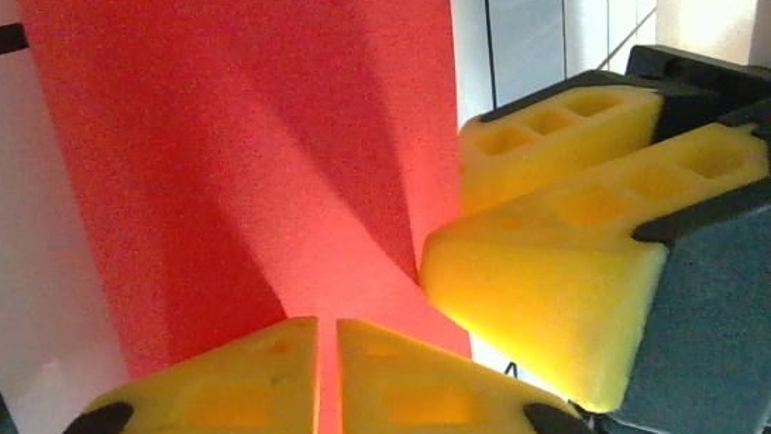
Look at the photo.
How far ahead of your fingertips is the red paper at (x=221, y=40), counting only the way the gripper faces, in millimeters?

29

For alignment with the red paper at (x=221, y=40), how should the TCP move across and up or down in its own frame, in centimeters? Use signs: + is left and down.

(+1.9, -4.4)

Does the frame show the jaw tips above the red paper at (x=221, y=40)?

no

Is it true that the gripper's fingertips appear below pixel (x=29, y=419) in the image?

no

